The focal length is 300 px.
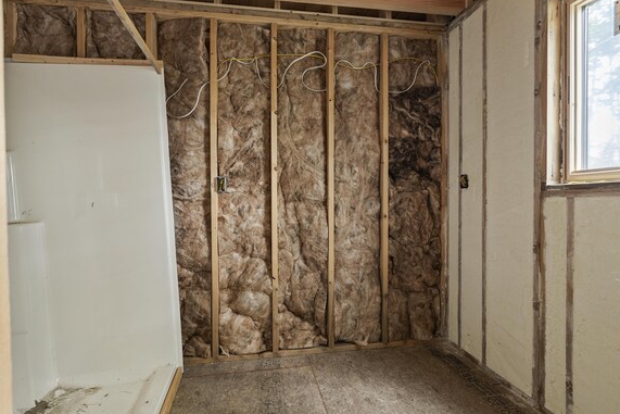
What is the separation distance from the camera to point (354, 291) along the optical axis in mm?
2328

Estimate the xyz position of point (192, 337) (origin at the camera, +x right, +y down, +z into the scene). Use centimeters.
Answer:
(-84, 93, 217)

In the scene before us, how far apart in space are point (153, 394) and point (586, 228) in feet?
7.65

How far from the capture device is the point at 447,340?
2349 millimetres

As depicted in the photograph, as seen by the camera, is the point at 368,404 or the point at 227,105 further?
the point at 227,105

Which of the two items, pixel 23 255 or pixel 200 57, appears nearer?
pixel 23 255

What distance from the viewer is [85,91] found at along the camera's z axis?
1807mm

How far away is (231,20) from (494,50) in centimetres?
176

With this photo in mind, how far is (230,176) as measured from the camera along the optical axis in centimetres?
216

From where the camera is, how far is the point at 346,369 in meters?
2.06

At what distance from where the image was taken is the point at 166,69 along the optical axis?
6.84ft

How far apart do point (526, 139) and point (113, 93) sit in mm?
2441

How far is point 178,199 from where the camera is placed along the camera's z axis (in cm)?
212

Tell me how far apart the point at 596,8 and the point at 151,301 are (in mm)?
2857

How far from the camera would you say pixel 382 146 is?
2268mm

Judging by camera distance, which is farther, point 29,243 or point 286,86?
point 286,86

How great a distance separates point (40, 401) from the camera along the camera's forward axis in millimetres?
1626

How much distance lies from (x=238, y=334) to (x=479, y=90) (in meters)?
2.37

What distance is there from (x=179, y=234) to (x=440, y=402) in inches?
76.7

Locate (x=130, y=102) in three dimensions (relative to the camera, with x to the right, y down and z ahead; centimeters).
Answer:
(-112, -66, 186)

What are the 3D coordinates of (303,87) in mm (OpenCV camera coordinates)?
(-49, -896, 2207)
